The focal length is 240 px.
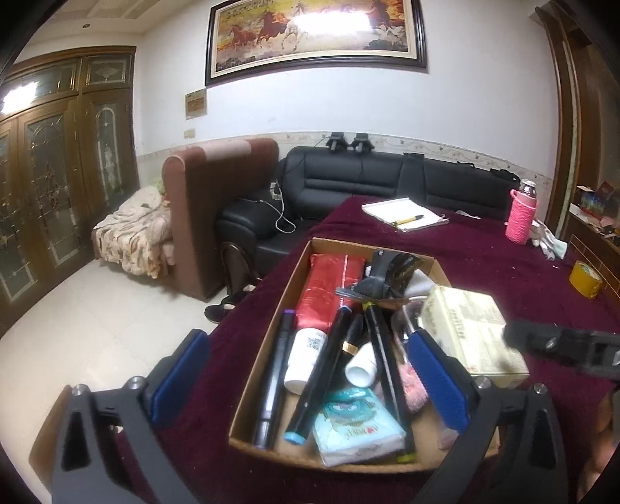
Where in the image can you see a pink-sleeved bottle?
(521, 215)

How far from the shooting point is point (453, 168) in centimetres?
130.3

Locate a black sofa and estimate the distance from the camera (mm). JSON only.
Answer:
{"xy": [368, 178], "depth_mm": 1439}

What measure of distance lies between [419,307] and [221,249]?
1.31 metres

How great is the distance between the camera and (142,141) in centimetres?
217.8

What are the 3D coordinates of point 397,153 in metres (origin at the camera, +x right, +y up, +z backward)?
(0.642, 0.782, -1.530)

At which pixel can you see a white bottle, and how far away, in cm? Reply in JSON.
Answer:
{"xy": [304, 357], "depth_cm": 19.4}

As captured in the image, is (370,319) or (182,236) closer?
(370,319)

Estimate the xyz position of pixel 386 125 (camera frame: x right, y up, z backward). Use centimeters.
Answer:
(55.9, 97.9, -146.3)

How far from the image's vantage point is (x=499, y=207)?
1224 mm

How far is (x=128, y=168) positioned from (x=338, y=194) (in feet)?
8.65

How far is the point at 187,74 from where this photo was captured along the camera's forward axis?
1.63 m

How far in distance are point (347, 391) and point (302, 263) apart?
0.18m

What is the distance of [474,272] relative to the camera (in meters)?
0.37

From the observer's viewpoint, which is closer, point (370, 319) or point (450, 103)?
point (370, 319)

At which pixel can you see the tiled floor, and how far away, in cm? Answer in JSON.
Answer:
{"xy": [116, 310], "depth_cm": 129.1}

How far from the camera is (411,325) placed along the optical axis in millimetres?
213

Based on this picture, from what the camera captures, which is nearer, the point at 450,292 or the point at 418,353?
the point at 418,353

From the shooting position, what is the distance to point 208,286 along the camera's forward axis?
1.41 m

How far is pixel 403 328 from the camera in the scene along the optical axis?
219 millimetres

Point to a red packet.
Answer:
[329,287]

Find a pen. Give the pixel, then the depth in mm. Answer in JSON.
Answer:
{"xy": [409, 220], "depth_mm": 566}

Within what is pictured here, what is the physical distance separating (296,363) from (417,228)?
1.544 ft
